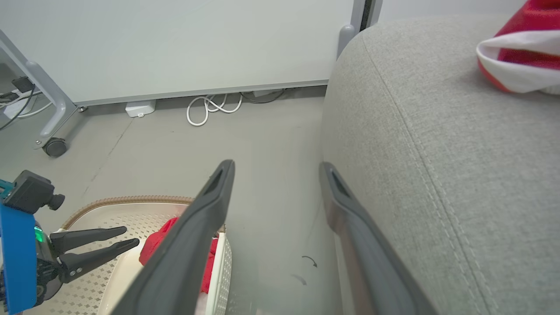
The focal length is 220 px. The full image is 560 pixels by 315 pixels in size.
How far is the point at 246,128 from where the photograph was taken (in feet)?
2.24

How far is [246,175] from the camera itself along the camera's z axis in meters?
0.57

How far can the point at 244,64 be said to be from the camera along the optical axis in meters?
0.64

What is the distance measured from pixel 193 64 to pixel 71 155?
49.9cm

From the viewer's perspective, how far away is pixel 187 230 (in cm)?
6.9

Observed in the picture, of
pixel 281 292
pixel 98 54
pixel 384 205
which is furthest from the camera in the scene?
pixel 98 54

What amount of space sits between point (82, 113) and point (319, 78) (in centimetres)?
91.4

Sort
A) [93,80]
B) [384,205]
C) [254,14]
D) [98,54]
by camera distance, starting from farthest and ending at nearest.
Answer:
[93,80] → [98,54] → [254,14] → [384,205]

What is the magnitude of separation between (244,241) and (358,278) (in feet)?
1.44

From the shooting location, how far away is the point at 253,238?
1.518 feet

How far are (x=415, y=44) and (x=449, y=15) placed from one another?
0.13 metres

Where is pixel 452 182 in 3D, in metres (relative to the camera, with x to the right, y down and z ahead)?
(0.120, 0.019, 0.143)

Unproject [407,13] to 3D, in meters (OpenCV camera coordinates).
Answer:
(0.340, -0.371, 0.541)

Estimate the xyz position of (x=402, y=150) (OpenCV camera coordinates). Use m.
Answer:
(0.105, -0.004, 0.179)

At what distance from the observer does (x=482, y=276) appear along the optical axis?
0.11 meters

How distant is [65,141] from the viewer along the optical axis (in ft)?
2.31

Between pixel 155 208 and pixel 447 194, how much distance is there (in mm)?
418

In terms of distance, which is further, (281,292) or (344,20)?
(344,20)

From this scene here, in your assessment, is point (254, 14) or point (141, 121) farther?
point (141, 121)

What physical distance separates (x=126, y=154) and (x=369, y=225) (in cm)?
76.7

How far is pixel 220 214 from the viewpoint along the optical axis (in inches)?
3.34

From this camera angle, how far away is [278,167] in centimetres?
58.0

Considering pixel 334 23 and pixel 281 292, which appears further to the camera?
pixel 334 23
